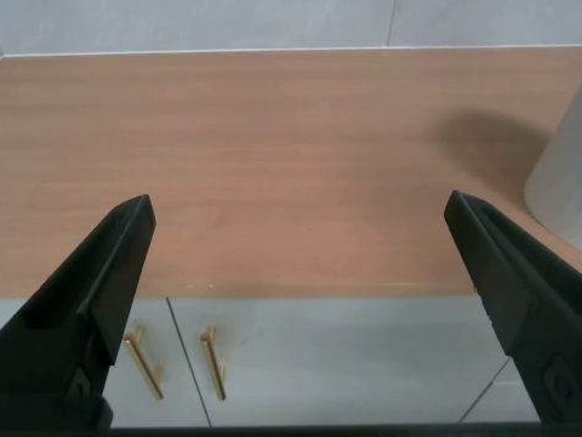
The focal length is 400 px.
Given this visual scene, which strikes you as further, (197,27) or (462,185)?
(197,27)

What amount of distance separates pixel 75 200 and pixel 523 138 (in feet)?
1.959

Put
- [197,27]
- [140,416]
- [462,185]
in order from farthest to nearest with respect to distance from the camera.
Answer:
[197,27] → [140,416] → [462,185]

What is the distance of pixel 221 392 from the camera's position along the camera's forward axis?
48.0 centimetres

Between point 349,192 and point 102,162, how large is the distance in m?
0.323

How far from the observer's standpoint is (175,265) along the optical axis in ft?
1.240

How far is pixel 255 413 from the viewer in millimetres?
616

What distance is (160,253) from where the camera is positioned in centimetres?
38.9

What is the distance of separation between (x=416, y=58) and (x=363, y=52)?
10.5 cm

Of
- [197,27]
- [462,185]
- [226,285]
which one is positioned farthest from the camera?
[197,27]

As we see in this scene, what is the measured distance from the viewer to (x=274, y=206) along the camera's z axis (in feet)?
1.461

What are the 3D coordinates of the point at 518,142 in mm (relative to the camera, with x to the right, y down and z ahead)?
(315, -105, 552)

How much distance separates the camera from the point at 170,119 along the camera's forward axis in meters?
0.589

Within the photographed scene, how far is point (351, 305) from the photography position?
0.382 meters

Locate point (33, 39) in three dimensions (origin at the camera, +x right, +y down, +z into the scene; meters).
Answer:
(-0.518, -0.361, 0.760)

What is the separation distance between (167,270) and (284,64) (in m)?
0.515

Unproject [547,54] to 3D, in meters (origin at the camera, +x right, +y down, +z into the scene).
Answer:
(0.518, -0.332, 0.805)

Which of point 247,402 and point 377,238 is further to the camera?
point 247,402

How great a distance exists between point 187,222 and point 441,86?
1.678ft

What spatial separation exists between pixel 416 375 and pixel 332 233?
0.260 metres

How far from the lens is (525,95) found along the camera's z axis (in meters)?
0.664

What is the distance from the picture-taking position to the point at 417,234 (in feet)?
1.362

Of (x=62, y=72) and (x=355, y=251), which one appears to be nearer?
(x=355, y=251)
